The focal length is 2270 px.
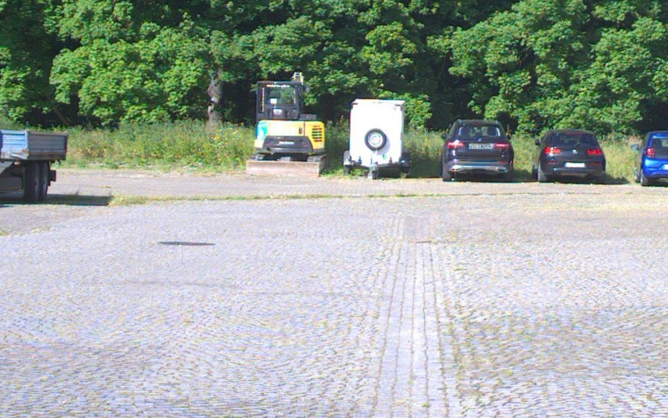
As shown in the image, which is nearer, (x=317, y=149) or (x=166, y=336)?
(x=166, y=336)

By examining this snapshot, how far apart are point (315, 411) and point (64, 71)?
205 feet

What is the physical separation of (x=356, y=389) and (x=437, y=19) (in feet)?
205

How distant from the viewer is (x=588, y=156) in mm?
59132

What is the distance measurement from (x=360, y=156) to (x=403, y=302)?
40634 millimetres

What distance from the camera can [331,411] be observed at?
1225 centimetres

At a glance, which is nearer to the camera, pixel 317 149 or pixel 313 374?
pixel 313 374

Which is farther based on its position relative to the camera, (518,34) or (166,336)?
(518,34)

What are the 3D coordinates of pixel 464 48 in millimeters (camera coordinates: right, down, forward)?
(4232, -5176, 73435)

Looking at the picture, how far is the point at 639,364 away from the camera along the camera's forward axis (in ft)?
47.2

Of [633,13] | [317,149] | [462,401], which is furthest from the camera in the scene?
[633,13]

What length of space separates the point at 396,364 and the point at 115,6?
57.9 meters

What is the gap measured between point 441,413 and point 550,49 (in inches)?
2670

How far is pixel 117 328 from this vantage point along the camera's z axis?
16482 mm

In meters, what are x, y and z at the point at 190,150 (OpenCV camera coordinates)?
(-4.10, -1.64, 64.81)

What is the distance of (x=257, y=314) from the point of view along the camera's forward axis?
1797 centimetres

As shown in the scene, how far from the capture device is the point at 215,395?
502 inches

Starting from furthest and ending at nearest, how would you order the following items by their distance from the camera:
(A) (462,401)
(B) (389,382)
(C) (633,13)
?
1. (C) (633,13)
2. (B) (389,382)
3. (A) (462,401)

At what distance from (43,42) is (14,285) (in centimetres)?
5336

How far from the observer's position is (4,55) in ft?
242

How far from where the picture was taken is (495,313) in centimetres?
1845

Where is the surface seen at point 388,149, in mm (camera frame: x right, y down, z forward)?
(1472, -1587, 60814)

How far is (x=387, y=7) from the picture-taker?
7222cm
